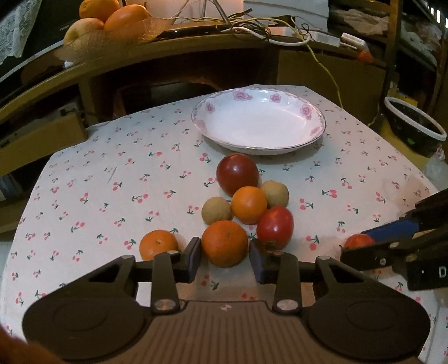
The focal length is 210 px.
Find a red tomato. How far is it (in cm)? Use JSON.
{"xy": [275, 227], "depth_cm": 15.5}
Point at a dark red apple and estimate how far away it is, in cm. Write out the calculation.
Pixel: (237, 173)
Edges: (216, 181), (256, 165)
Span in pixels = sqrt((256 - 216)**2 + (181 - 165)**2) = 43 px
Physical span ~ 4.0 cm
Depth = focal length * physical span / span in pixels = 210 * 4.0 / 43 = 19.5 cm
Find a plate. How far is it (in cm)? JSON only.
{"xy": [259, 121], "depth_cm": 29.6}
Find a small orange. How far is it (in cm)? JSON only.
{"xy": [158, 244], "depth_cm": 14.6}
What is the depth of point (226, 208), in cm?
17.7
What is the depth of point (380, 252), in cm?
10.6
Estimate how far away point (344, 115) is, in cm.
33.1
